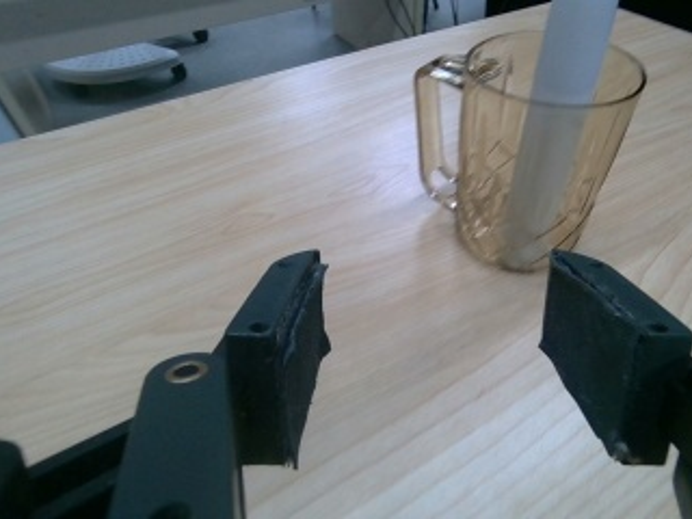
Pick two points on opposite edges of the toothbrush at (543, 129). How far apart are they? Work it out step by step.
True span ≈ 2.2 cm
Edge pixels: (525, 125), (577, 138)
Span in the image = √((577 - 525)² + (138 - 125)²) = 54 px
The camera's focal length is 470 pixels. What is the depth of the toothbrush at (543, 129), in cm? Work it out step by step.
Distance = focal length × true span / span in the image = 470 × 2.2 / 54 = 19.1 cm
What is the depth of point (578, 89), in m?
0.185
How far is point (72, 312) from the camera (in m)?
0.241
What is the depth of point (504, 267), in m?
0.255
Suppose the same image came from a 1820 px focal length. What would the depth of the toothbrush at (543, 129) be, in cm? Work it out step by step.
Distance = focal length × true span / span in the image = 1820 × 2.2 / 54 = 74.1 cm
